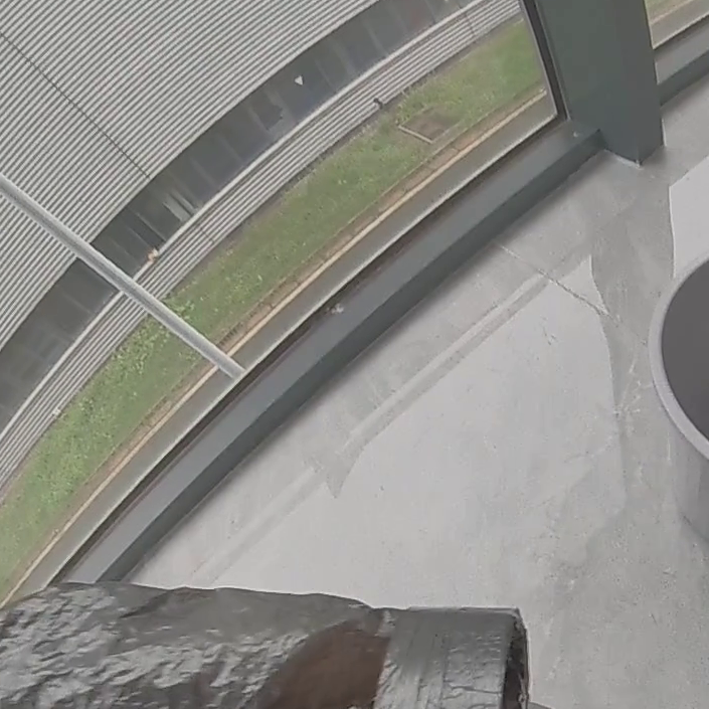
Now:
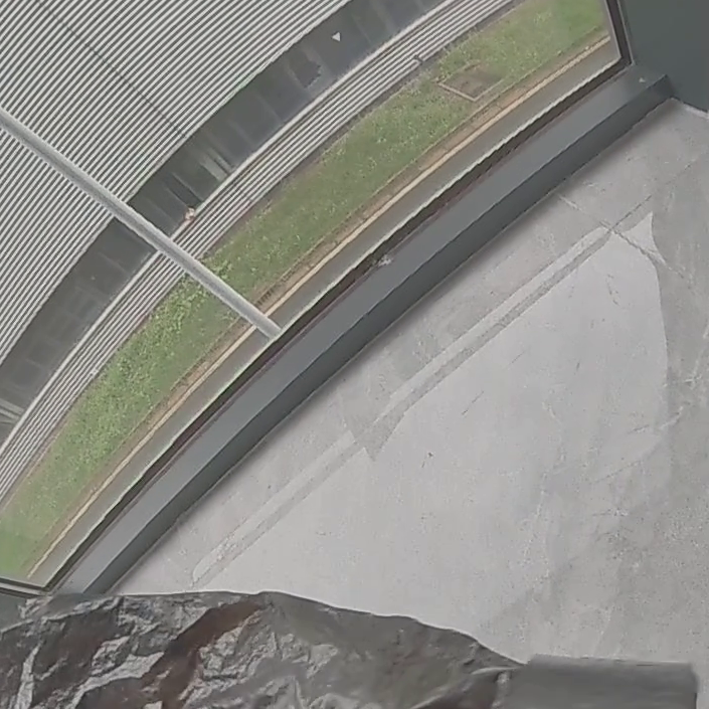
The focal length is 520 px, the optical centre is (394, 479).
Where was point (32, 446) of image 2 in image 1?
[6, 484]
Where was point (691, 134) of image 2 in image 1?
[621, 183]
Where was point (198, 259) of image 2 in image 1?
[160, 300]
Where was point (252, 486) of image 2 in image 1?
[216, 521]
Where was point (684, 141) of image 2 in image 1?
[614, 190]
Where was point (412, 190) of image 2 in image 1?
[362, 242]
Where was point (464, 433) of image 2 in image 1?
[411, 468]
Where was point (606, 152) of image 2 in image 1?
[542, 203]
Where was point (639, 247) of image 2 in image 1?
[572, 292]
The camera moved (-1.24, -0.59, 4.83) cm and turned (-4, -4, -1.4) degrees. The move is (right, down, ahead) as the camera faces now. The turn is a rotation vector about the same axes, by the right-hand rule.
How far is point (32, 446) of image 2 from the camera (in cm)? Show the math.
Same point in image 1: (6, 484)
Lens distortion: too large to triangulate
Depth ≈ 62.4 cm
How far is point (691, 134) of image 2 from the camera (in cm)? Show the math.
Same point in image 1: (621, 183)
Lens distortion: too large to triangulate
Depth ≈ 56.4 cm
